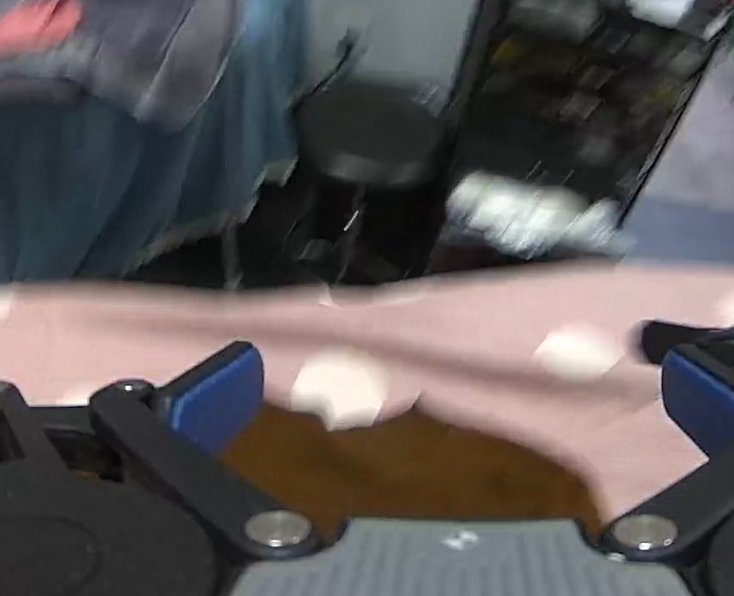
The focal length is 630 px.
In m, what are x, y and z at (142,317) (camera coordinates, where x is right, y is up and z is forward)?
(-0.206, -0.022, 0.547)

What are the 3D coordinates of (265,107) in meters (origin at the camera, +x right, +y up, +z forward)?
(-0.171, 0.305, 0.978)

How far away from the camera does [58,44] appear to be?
710 mm

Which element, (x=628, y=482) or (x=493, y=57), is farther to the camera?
(x=493, y=57)

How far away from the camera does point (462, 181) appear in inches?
43.45

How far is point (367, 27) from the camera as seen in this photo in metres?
1.37

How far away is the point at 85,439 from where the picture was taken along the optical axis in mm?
95

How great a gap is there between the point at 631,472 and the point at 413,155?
2.634 feet

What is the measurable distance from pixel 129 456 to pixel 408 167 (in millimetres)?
1060

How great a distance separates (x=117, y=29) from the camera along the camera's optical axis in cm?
74.1

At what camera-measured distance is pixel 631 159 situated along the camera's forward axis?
100.4 cm

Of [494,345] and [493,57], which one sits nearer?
[494,345]

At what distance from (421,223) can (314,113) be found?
0.980ft

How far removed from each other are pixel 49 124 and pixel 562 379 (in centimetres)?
71.3

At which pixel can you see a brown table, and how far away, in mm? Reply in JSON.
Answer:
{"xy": [420, 465], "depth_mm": 467}

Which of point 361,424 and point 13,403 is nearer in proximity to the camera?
point 13,403

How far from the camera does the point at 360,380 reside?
0.53m

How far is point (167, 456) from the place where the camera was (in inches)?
3.20
